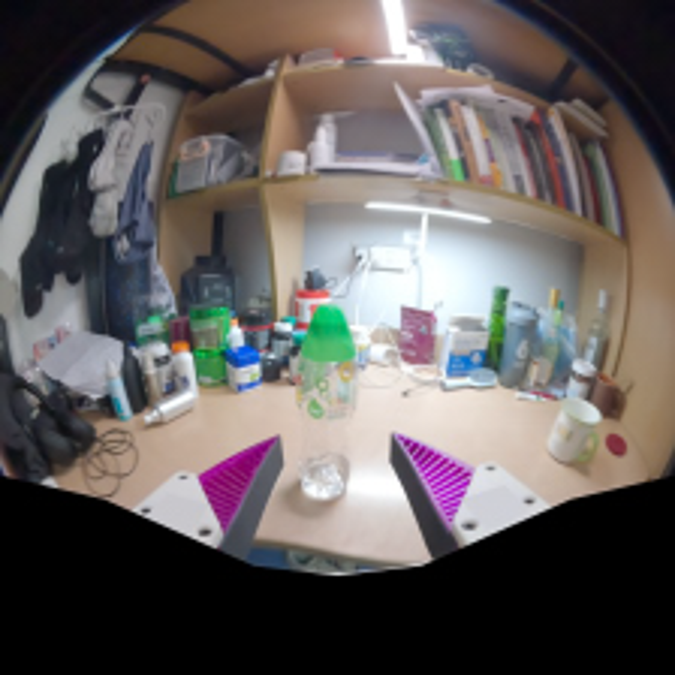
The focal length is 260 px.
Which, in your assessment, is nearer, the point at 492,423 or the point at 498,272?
the point at 492,423

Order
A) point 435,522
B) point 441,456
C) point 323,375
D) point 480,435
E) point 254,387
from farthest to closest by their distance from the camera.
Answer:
point 254,387, point 480,435, point 323,375, point 441,456, point 435,522

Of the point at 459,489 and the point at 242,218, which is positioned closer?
the point at 459,489

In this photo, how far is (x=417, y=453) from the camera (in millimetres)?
122

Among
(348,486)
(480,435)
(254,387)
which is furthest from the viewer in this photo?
(254,387)

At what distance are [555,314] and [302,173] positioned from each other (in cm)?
74.0

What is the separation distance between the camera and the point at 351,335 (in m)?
0.250

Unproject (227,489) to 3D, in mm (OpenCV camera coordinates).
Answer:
(-47, 65, 90)

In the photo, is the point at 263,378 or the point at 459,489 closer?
the point at 459,489

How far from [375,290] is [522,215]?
543 millimetres

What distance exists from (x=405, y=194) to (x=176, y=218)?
2.263ft

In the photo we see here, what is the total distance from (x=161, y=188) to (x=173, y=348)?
540mm

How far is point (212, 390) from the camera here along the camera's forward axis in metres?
0.523

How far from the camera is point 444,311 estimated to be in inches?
33.47

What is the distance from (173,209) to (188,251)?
0.165 m

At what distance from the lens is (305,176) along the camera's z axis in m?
0.487

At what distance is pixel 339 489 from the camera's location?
27.9cm

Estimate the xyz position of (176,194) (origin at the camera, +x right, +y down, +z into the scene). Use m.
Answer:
(-0.471, -0.414, 0.573)

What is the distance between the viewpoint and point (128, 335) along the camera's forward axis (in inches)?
19.61

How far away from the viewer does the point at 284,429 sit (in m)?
0.418

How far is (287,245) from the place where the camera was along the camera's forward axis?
0.678 m

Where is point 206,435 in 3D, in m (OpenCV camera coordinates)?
(-0.216, 0.163, 0.373)

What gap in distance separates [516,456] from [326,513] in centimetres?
32.2
